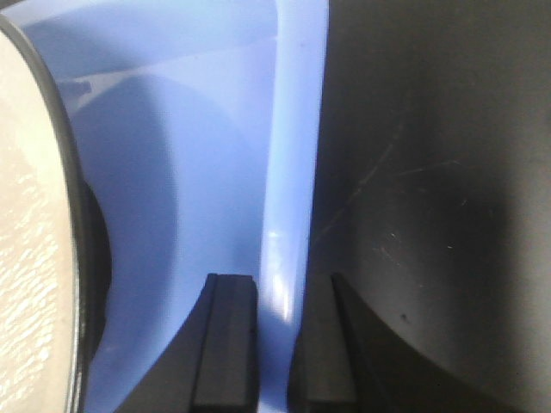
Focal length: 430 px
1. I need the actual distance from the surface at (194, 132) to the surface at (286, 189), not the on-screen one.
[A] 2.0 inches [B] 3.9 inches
B
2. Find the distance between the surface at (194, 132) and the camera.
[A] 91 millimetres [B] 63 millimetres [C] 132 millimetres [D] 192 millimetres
D
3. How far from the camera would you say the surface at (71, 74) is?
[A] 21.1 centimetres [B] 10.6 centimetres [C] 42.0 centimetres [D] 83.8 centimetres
A
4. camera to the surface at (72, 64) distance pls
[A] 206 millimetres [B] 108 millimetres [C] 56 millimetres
A
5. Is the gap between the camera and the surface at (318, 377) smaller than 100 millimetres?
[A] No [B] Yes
B
